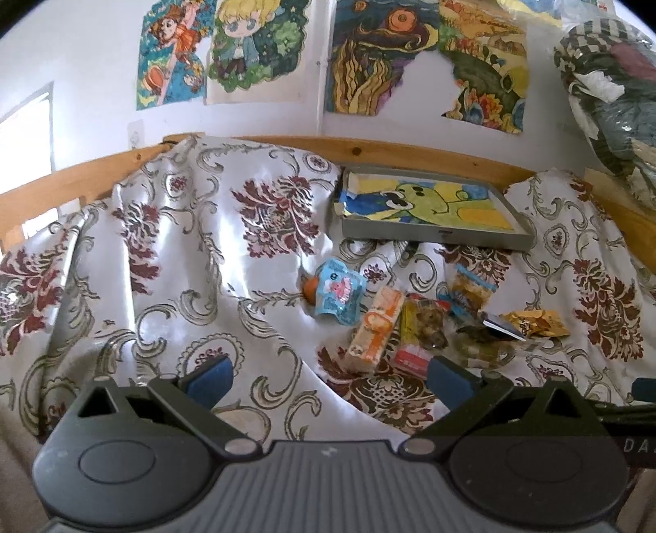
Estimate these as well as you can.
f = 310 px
### which one closer to camera, the surface at (531, 80) or the surface at (224, 283)?
The surface at (224, 283).

### Is the surface at (250, 292) in excess of 31 in from the lens? Write 1 for yes and 0 for no.
0

### If I drew a straight line from the surface at (508, 119) to the surface at (471, 90), how long would it be (inches)?
4.9 in.

### Which one is farther, camera-wise: the surface at (547, 290) or the surface at (471, 90)?
The surface at (471, 90).

### If you measured from the camera, how much farther would the surface at (508, 119) be than the surface at (379, 247) (inches)?
4.7 in.

